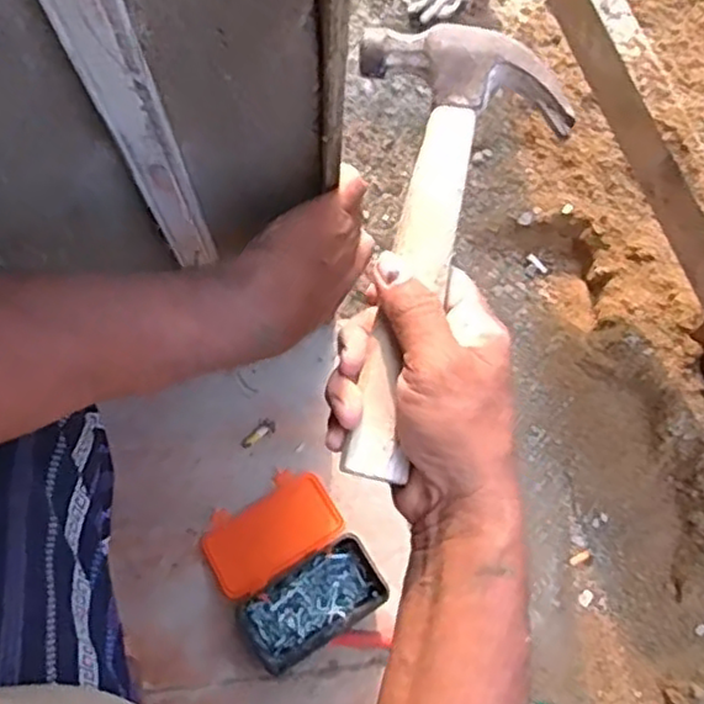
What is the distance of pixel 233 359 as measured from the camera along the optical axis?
0.462 metres

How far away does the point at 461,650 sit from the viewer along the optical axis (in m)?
0.339

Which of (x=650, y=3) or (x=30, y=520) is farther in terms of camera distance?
(x=650, y=3)

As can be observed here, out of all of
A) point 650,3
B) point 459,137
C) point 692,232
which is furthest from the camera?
point 650,3

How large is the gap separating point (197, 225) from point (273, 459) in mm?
358

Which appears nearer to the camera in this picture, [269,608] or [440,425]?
[440,425]

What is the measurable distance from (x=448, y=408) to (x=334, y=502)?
1.612 feet

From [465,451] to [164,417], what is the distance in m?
0.526

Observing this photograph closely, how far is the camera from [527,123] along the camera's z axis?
959 millimetres

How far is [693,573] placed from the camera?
77.6 cm

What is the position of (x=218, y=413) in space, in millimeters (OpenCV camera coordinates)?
(-148, 68, 822)

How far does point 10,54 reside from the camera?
0.349 metres

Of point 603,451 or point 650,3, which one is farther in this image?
point 650,3

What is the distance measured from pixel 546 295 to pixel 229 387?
0.394m

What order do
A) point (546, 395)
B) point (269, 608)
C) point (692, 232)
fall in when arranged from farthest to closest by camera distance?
point (546, 395) > point (269, 608) > point (692, 232)

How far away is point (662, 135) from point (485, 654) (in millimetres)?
541

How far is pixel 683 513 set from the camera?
2.580ft

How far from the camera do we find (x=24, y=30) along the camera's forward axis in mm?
336

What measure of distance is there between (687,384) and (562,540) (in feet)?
0.713

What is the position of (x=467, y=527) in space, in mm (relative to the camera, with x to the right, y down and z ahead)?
(55, 83, 355)

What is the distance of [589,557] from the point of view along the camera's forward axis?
82.8 cm

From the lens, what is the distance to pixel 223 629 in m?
0.764

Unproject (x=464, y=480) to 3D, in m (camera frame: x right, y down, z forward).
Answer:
(0.053, 0.061, 0.353)
